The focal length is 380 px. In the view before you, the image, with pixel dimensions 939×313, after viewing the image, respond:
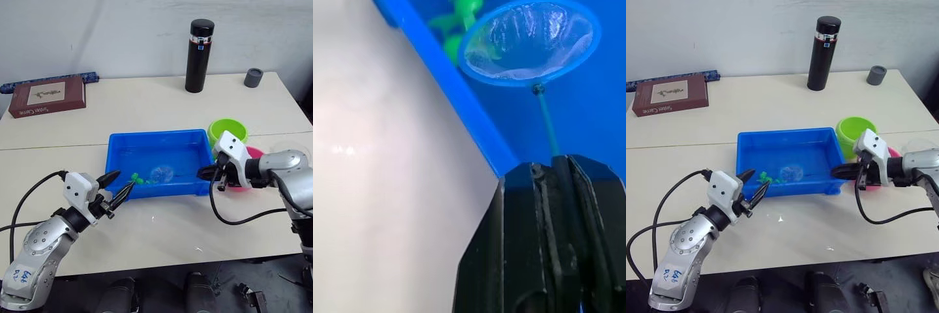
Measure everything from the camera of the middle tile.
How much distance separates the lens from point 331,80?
0.916 ft

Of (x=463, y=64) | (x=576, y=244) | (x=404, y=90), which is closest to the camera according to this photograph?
(x=576, y=244)

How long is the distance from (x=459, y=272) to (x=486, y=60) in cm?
14.7

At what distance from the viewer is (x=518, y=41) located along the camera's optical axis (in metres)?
0.19

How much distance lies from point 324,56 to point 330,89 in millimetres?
31

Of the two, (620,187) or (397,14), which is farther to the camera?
(397,14)

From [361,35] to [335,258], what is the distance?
0.511ft

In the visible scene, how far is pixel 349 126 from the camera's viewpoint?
0.852ft

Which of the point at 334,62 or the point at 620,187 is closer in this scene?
the point at 620,187

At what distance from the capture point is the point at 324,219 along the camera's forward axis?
23.8 centimetres

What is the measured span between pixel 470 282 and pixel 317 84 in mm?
254

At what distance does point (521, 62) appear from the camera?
7.76 inches

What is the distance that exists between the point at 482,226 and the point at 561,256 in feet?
0.05

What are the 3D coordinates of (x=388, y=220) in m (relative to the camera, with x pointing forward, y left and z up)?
(0.226, 0.045, -0.036)

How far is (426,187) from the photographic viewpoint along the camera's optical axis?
0.23m

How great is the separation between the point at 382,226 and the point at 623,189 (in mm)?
178

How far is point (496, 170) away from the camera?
14.9cm

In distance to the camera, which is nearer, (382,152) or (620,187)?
(620,187)

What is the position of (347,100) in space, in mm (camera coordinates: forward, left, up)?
(269, 80, 37)

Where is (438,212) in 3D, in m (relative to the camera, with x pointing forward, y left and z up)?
(0.219, 0.017, -0.031)

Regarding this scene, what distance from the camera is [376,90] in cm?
26.6

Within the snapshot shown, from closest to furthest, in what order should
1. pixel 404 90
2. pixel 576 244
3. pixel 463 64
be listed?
pixel 576 244 < pixel 463 64 < pixel 404 90

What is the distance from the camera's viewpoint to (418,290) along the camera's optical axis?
0.673 ft
